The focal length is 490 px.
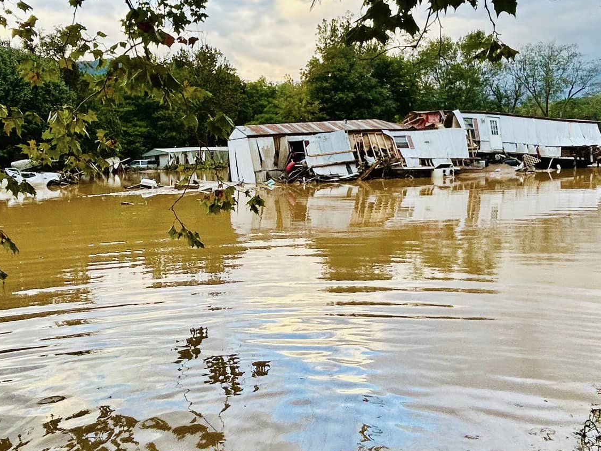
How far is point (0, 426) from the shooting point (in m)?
4.31

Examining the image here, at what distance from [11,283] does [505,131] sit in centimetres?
3912

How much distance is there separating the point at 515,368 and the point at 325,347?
2126 millimetres

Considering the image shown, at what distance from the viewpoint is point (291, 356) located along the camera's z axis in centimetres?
592

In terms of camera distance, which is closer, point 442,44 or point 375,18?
point 375,18

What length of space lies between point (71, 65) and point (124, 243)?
35.1 feet

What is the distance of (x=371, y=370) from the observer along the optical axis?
18.0ft

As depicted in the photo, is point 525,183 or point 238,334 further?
point 525,183

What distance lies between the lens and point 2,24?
407cm

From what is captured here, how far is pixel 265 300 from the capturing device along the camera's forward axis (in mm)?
8254

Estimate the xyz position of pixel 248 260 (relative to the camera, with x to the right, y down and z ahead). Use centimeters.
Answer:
(-125, 80, 1132)

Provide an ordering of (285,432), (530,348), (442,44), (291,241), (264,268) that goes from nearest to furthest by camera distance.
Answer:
(442,44)
(285,432)
(530,348)
(264,268)
(291,241)

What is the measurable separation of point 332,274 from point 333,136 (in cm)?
2607

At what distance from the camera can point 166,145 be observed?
186 ft

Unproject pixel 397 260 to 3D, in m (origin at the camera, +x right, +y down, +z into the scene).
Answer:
(2.06, 0.73, 10.90)

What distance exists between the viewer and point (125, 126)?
5173 cm

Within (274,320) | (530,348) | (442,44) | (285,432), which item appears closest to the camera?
(442,44)

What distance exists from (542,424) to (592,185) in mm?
27040

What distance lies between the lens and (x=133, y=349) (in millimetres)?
6108

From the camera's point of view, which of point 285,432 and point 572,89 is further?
point 572,89

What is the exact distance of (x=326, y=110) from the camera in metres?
47.7

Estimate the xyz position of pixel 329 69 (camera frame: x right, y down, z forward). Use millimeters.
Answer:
(2681, -15259, 47086)

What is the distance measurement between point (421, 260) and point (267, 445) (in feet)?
24.3
